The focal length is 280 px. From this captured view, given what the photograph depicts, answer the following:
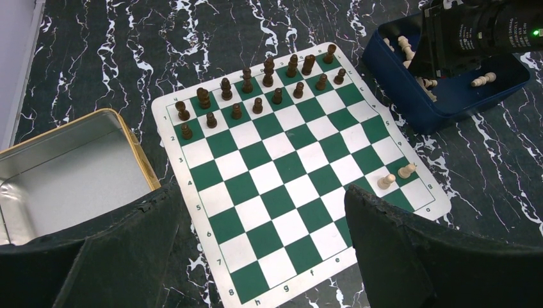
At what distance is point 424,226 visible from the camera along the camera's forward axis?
3.49 inches

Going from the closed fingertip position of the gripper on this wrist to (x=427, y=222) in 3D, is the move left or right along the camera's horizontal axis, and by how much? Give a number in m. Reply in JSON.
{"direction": "right", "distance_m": 0.057}

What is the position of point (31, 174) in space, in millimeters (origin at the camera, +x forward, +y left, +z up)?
(370, 319, -24)

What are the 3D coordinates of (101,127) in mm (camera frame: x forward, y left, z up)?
(378, 227, 40)

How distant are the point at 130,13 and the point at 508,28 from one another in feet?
1.82

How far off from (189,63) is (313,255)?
35.4 cm

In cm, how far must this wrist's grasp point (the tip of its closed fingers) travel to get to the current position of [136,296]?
7.5

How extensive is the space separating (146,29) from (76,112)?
188mm

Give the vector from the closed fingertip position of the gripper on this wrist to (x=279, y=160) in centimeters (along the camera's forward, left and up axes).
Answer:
(24.6, -2.1, 1.2)

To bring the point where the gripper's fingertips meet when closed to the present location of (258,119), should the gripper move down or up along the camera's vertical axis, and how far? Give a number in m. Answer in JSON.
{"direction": "up", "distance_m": 0.075}

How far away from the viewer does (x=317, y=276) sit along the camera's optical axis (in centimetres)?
33.8

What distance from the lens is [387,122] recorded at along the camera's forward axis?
428 millimetres

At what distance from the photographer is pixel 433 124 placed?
1.310ft

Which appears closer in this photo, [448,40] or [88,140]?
[448,40]

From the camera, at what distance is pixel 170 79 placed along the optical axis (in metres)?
0.44

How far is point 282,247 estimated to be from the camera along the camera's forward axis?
1.146ft

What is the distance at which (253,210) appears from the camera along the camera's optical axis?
0.37m

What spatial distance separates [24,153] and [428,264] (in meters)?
0.45

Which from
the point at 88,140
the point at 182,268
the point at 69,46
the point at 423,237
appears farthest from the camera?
the point at 69,46

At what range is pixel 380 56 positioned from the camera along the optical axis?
438 millimetres

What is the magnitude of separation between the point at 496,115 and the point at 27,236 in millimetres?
707

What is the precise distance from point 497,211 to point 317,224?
25.9 cm

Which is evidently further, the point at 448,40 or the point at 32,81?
the point at 32,81

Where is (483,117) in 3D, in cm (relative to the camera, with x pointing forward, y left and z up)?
(44.8, -35.6, 6.4)

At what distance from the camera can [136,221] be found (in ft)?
0.32

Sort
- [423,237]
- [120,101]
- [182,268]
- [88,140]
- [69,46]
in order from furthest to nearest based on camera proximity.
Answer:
[69,46] → [120,101] → [88,140] → [182,268] → [423,237]
